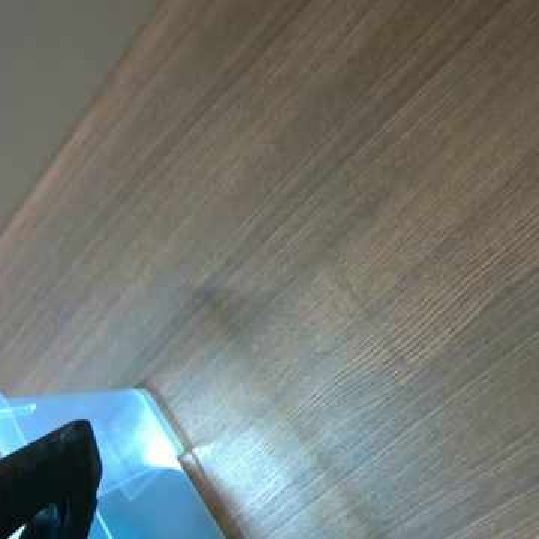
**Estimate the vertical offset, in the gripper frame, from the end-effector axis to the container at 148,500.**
22.0 cm down

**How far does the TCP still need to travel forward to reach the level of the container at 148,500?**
16.8 cm

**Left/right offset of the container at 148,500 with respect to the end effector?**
13.8 cm to the left

